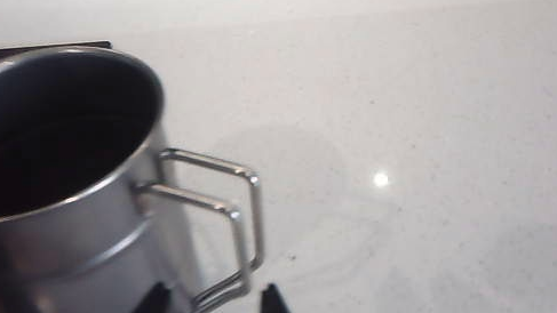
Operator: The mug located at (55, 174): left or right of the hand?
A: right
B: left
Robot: B
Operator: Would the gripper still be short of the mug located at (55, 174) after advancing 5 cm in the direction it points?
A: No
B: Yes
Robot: B
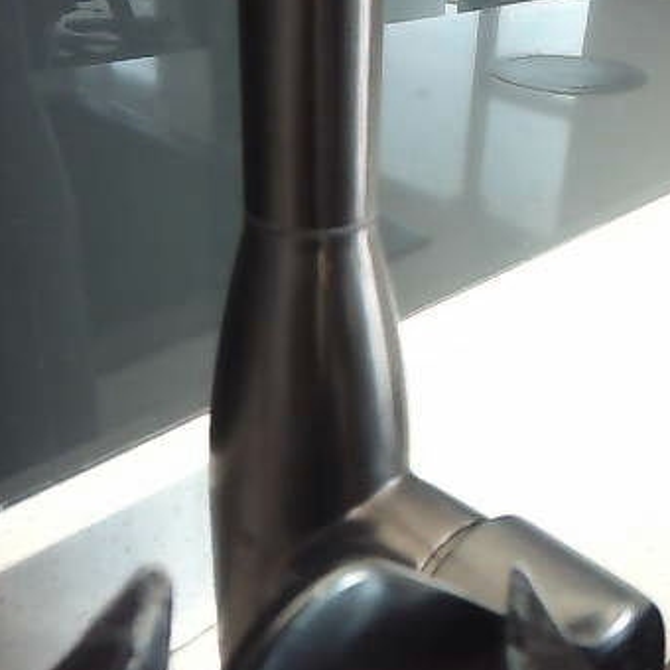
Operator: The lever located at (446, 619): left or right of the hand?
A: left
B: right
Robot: B
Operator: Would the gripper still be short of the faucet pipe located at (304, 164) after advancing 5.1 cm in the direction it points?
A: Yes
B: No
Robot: A
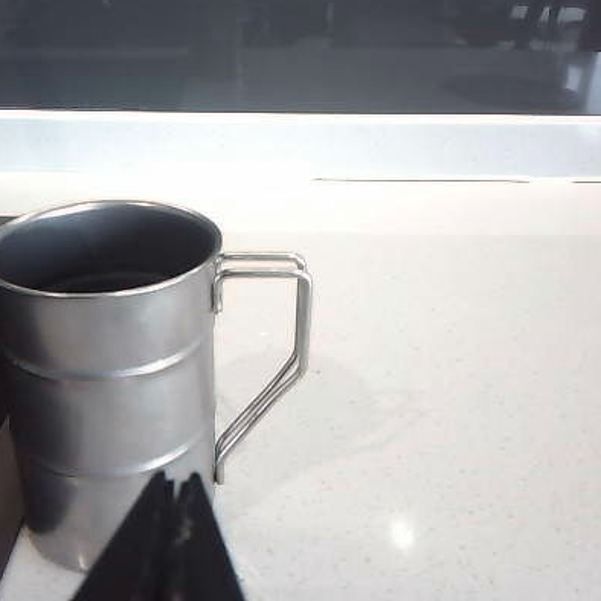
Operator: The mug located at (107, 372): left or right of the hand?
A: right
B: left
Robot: B
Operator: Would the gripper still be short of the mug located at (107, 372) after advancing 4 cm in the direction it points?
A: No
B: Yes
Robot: B
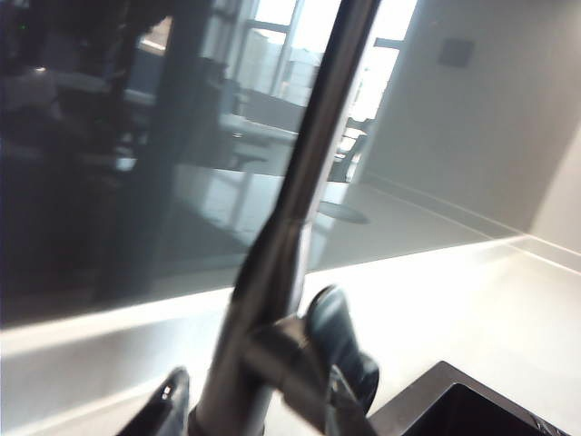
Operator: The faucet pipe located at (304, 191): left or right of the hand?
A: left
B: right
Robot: B
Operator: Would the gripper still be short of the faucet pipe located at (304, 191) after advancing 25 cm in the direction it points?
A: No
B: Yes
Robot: A
